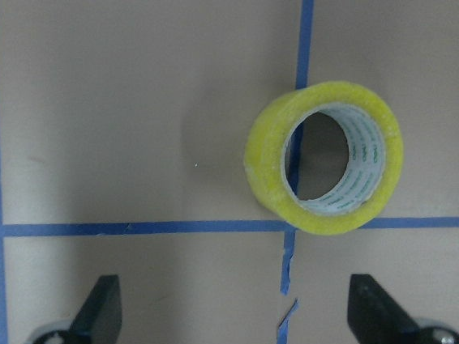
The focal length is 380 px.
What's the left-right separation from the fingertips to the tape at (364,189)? About 0.107 m to the right.
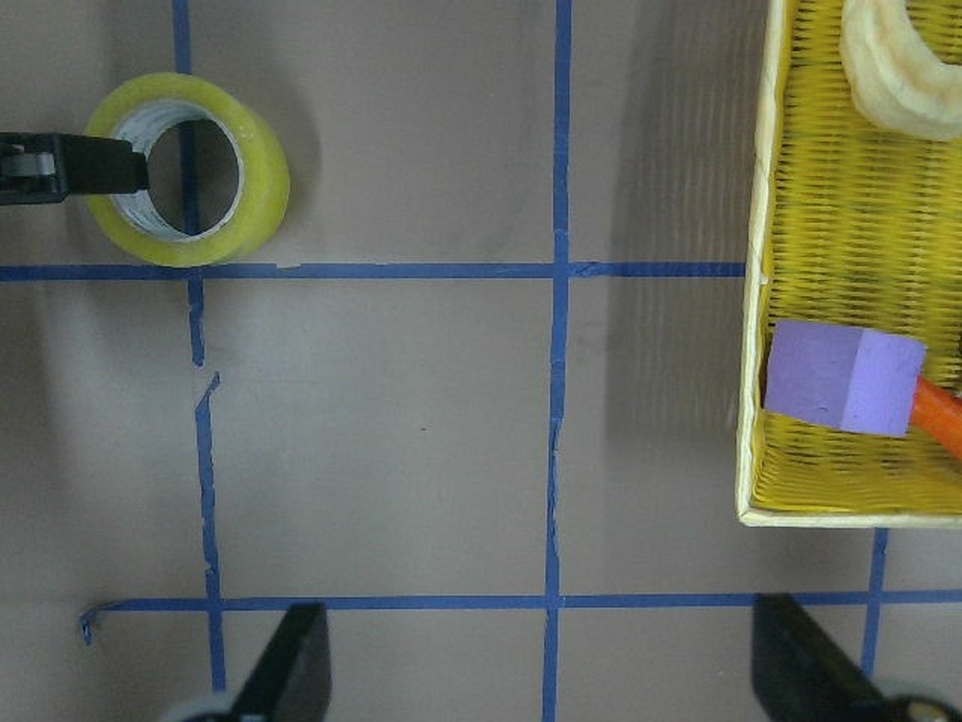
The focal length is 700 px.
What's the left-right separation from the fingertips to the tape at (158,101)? About 0.201 m to the left.
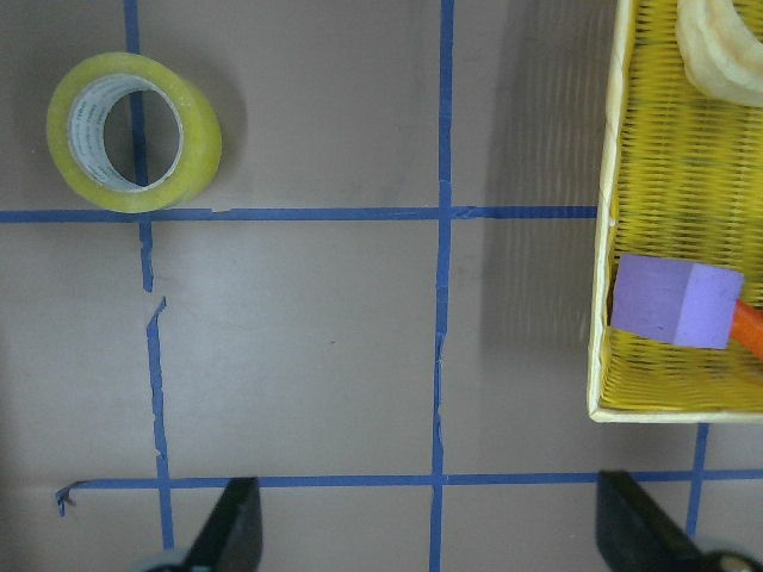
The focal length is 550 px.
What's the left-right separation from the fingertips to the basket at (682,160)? About 0.222 m to the right.
